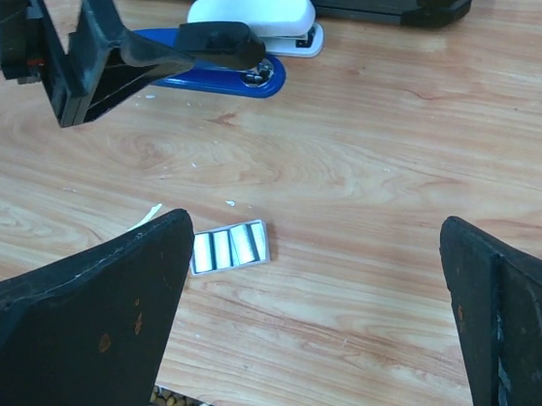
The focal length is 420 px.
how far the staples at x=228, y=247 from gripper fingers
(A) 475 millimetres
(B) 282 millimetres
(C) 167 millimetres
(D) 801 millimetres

(C) 167 millimetres

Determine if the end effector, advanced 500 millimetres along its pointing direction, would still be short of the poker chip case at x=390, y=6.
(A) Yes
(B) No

(B) No

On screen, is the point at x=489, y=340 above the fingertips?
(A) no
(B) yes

(A) no

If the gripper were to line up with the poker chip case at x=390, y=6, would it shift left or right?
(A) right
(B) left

(A) right

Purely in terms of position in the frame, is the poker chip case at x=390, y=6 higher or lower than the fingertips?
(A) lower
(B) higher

(B) higher

